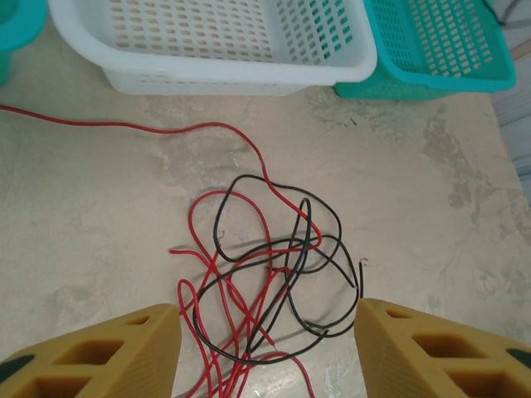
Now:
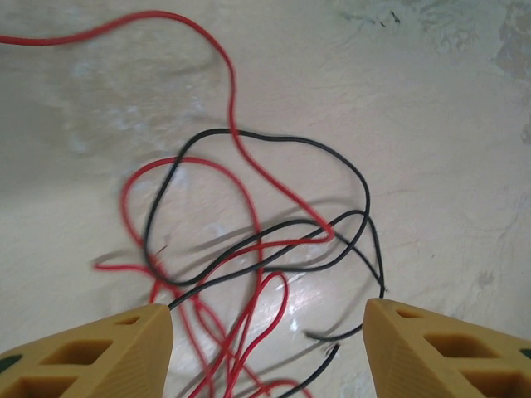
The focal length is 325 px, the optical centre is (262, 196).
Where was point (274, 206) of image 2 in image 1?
[278, 227]
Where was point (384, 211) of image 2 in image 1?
[352, 241]
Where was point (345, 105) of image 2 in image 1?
[324, 170]
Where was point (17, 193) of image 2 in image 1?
[135, 202]
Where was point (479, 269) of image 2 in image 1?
[428, 294]
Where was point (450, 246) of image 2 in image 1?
[403, 273]
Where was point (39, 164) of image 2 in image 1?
[148, 187]
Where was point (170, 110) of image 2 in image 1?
[220, 164]
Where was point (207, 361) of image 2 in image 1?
[234, 326]
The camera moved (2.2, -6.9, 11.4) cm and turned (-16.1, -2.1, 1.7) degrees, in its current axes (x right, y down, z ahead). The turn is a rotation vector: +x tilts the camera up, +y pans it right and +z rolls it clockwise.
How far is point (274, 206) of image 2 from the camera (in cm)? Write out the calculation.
Match in image 1: (278, 227)
Lens distortion: small
Without the rotation = (278, 227) rotated by (16.1, 2.1, -1.7) degrees = (290, 134)
Shift in y = 134 - 206 = -72 px
Pixels from centre = 134 - 196 = -62 px
Depth = (focal length × move down - pixels from centre × move ahead) / shift = (325 × (-6.9) - (-62) × 11.4) / (-72) = (-2242.5 - (-706.8)) / (-72) = -1535.7 / (-72) = 21.3 cm
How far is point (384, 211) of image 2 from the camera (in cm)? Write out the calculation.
Match in image 1: (352, 241)
Lens distortion: small
Without the rotation = (352, 241) rotated by (16.1, 2.1, -1.7) degrees = (365, 146)
Shift in y = 146 - 211 = -65 px
Pixels from centre = 146 - 196 = -50 px
Depth = (focal length × move down - pixels from centre × move ahead) / shift = (325 × (-6.9) - (-50) × 11.4) / (-65) = (-2242.5 - (-570)) / (-65) = -1672.5 / (-65) = 25.7 cm
